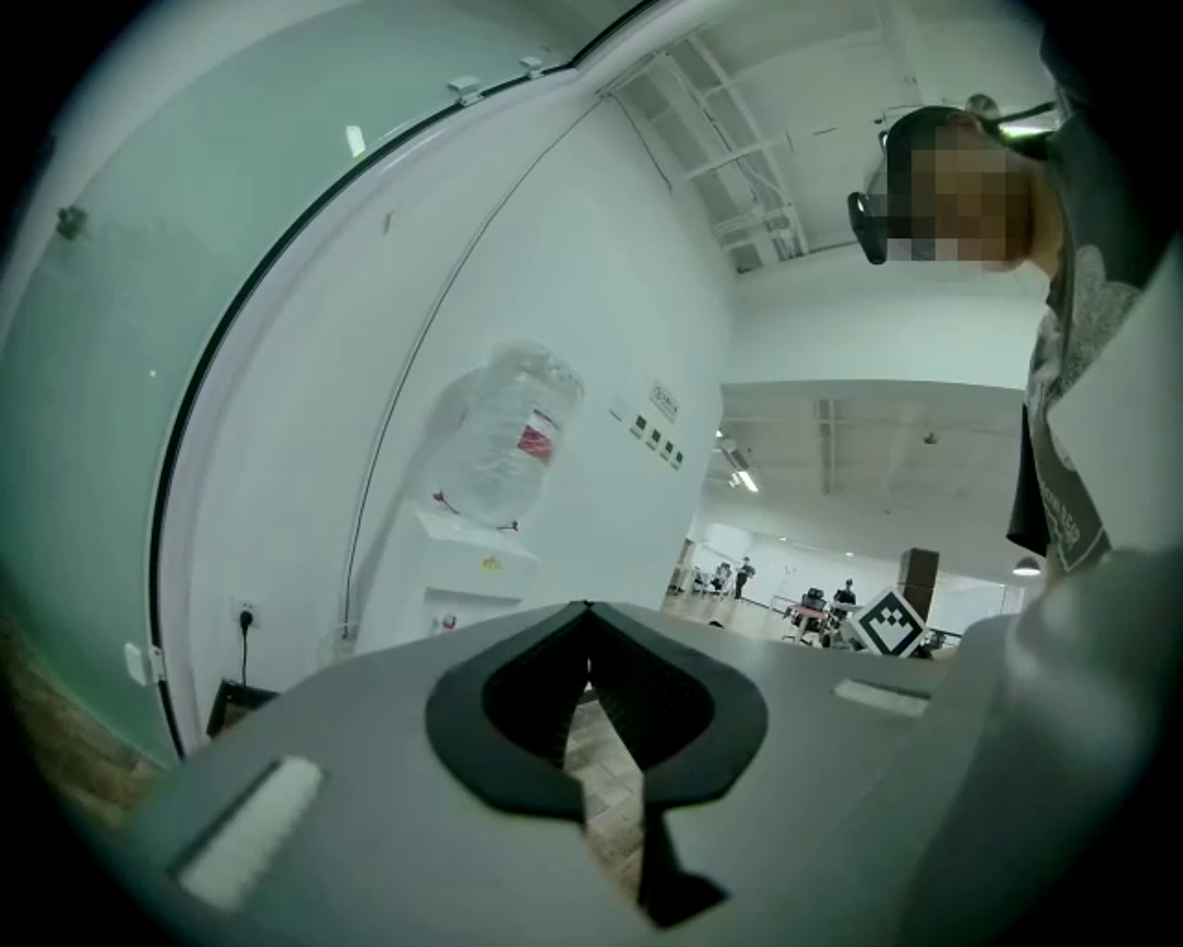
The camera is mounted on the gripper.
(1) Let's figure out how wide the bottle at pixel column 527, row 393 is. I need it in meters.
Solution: 0.221 meters, roughly.
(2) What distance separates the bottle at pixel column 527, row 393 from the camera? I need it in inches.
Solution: Roughly 23.8 inches.
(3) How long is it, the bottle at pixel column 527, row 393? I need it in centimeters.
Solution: About 42.1 centimeters.
